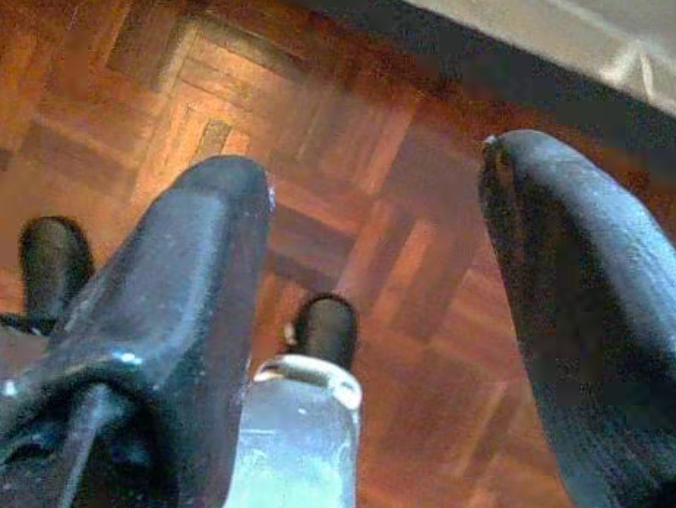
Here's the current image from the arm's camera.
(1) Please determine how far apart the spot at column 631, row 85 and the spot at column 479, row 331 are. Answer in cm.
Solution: The distance is about 33.5 centimetres.
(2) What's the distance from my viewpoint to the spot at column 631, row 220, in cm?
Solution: Roughly 6.4 centimetres.
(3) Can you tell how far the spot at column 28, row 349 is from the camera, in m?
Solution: 0.427 metres from the camera.
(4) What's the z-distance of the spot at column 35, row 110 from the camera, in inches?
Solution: I'd say 26.5 inches.
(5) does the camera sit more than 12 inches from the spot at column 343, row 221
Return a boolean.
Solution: true
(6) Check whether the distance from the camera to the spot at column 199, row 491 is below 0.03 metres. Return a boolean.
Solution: false
